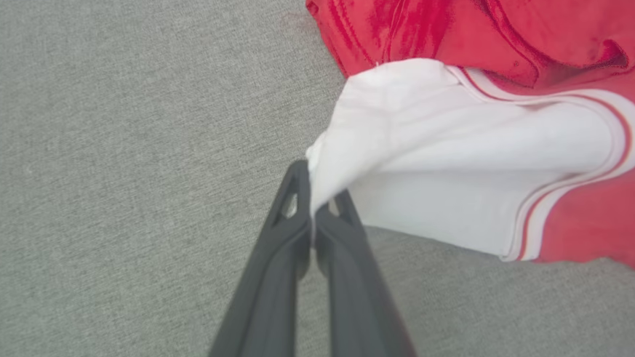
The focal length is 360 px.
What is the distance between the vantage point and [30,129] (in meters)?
0.214

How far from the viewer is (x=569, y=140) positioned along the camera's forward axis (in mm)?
126

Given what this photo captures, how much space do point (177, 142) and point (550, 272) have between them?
0.679 feet

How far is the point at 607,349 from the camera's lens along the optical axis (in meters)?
0.172

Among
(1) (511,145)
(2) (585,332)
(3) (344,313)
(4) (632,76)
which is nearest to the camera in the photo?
(3) (344,313)

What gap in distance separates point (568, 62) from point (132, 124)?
0.775ft

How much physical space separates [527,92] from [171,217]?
0.635ft

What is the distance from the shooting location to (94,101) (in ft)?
0.699

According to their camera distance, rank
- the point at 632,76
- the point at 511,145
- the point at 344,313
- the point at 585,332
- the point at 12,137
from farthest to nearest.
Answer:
the point at 12,137, the point at 585,332, the point at 632,76, the point at 511,145, the point at 344,313

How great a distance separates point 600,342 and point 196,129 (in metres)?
0.234

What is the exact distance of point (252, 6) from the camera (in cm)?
21.7

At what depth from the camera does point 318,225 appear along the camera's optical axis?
0.267ft

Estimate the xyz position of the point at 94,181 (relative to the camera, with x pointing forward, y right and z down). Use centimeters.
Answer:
(20.1, -12.5, 0.1)

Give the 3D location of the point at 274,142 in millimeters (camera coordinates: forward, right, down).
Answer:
(194, -24, -20)

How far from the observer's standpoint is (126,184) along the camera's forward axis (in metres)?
0.198

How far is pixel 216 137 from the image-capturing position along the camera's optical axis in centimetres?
19.8

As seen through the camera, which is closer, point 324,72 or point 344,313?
point 344,313

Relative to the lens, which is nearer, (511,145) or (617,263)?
(511,145)

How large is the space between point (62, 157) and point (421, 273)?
210 mm

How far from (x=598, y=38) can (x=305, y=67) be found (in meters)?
0.153

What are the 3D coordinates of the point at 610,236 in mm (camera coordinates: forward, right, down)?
(164, 138, 28)

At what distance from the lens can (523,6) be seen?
0.558ft

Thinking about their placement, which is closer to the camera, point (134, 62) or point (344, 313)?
point (344, 313)
